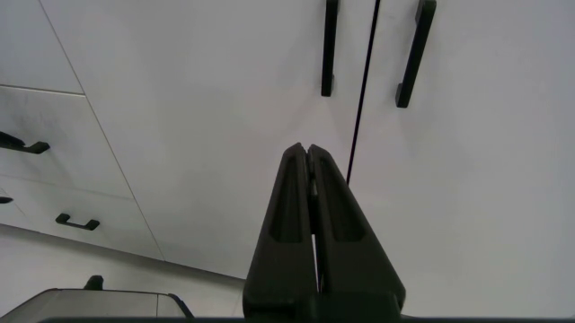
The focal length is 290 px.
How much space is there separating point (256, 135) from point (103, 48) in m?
0.223

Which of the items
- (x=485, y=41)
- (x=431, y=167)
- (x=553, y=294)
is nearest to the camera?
(x=485, y=41)

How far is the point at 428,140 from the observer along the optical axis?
0.351m

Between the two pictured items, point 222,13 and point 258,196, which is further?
point 258,196

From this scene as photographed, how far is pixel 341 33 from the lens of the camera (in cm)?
29.8

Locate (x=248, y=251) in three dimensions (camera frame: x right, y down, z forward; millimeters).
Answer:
(-74, 178, 583)

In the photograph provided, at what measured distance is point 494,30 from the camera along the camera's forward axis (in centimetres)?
26.8

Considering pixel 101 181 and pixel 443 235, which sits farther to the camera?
pixel 101 181

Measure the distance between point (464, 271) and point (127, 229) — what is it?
67.1cm

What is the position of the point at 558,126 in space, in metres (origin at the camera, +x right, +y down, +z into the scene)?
(0.291, -0.039, 0.309)

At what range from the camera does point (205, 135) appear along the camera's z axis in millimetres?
424

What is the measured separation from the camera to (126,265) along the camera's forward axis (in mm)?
761

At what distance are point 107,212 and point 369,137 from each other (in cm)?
57.0

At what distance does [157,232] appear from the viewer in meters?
0.626

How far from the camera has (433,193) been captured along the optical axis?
398 mm

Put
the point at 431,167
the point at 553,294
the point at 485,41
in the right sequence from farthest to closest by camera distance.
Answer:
the point at 553,294, the point at 431,167, the point at 485,41

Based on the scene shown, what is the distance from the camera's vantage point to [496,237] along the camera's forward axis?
42.1 cm

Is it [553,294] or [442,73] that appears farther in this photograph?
[553,294]

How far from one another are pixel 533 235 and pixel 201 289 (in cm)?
66.2

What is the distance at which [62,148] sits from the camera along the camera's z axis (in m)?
0.524

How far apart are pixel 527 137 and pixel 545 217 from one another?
137 mm

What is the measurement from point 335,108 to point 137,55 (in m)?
0.257

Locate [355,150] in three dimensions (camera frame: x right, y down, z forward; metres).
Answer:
(0.091, -0.016, 0.383)
